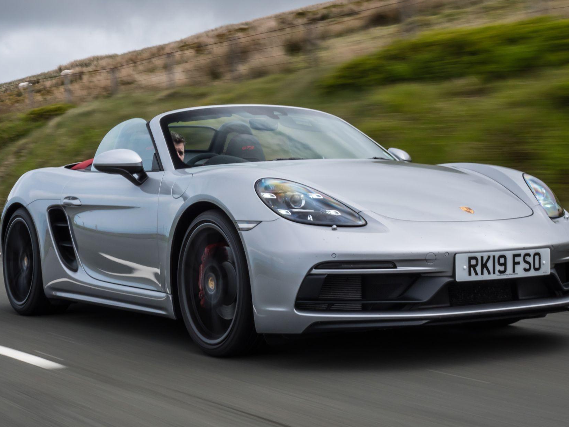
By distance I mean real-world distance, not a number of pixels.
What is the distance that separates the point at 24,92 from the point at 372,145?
28426mm

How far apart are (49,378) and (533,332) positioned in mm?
2422

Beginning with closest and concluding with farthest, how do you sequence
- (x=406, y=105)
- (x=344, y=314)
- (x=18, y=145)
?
(x=344, y=314), (x=406, y=105), (x=18, y=145)

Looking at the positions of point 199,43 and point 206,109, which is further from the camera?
point 199,43

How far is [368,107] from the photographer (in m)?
11.5

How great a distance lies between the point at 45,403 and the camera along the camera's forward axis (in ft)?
10.9

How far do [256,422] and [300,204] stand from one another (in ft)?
3.75

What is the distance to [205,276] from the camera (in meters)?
4.10

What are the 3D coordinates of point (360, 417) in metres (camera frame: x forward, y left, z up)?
(2.91, -0.26, -0.69)

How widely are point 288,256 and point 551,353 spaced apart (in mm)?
1327

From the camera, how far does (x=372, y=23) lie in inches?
807

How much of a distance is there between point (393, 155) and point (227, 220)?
172 cm

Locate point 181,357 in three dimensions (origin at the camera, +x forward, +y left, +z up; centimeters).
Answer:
(410, 49, -69)

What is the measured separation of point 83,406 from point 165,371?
606 mm

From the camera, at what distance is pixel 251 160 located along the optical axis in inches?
184

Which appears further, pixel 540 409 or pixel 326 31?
pixel 326 31

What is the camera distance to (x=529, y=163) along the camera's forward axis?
7.80 metres

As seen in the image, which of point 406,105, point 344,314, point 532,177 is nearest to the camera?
point 344,314

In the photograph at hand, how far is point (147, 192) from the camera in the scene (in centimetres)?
458

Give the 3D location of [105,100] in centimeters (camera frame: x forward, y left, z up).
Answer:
(2143, 444, 282)

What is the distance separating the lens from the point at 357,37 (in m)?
18.1

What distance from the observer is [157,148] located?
4816 millimetres

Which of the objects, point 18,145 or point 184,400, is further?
point 18,145
